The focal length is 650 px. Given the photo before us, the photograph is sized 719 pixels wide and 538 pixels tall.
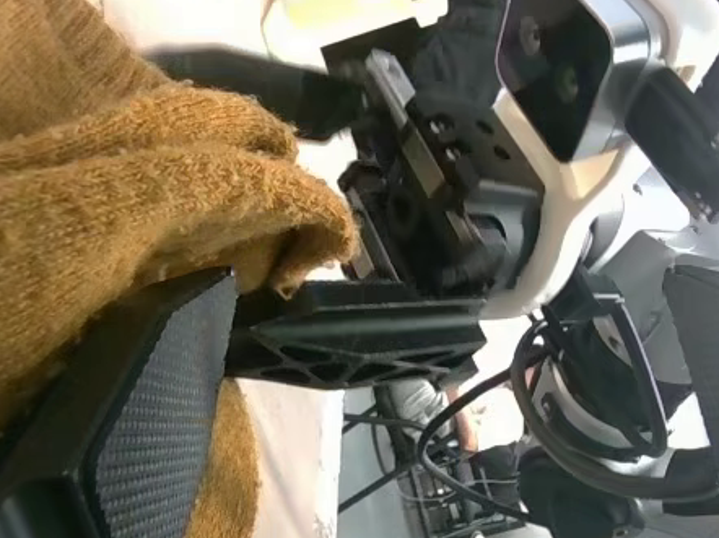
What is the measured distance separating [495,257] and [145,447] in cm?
10.3

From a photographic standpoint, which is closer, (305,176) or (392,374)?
(305,176)

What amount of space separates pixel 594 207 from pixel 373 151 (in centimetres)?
6.3

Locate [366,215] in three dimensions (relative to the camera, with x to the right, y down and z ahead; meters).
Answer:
(0.002, -0.015, 0.175)

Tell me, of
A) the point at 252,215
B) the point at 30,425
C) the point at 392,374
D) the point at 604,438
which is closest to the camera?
the point at 30,425

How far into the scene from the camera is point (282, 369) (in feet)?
0.43

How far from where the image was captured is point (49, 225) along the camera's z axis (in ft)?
0.22

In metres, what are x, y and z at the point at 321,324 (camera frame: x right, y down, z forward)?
(-0.007, 0.010, 0.123)

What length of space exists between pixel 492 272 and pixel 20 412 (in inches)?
4.44

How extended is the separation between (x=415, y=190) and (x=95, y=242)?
10.0 centimetres

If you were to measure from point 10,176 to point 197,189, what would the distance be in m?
0.02

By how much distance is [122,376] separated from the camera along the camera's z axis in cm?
6.7

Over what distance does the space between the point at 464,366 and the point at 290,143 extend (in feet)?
0.23

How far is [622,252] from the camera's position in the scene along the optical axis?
0.22 m

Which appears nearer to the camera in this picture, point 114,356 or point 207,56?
point 114,356

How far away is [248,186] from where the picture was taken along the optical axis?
9.0 cm

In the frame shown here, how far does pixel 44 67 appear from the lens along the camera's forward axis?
10.2cm

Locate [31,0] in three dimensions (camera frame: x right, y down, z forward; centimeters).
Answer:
(-5.2, -4.3, 10.1)

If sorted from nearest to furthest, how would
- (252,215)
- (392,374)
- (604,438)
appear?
(252,215) < (392,374) < (604,438)

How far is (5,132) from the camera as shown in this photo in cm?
9.1

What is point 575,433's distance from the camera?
284 mm

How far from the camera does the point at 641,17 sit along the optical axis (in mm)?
115

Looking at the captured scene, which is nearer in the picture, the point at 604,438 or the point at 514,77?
the point at 514,77
